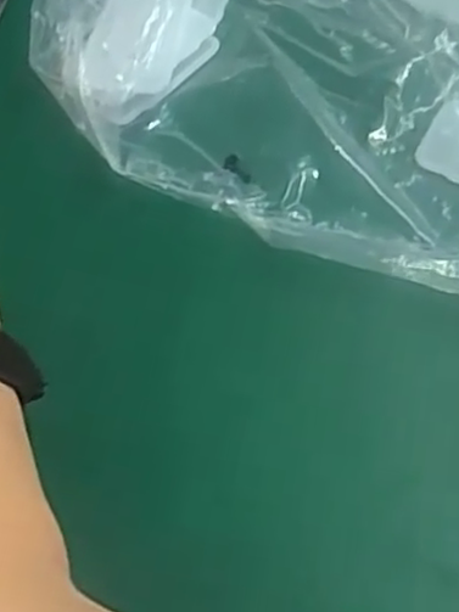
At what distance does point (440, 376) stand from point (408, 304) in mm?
27

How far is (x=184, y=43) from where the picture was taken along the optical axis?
0.356 metres

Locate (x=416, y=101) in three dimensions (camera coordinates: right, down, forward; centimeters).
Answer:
(8.1, -8.9, 33.8)

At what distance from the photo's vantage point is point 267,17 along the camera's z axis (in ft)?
1.217

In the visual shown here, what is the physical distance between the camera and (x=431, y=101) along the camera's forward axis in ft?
1.105

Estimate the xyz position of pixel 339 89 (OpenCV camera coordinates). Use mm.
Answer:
(49, -97, 349)

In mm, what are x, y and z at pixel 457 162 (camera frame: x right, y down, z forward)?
(93, -59, 321)

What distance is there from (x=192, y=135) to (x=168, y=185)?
1.13 inches

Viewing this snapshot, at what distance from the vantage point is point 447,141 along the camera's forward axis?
0.326 metres

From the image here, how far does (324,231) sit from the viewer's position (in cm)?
31.0

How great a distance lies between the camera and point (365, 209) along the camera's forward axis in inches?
12.40

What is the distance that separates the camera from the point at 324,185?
31.9 centimetres

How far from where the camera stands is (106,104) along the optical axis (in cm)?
34.7

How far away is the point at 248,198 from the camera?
0.322 meters
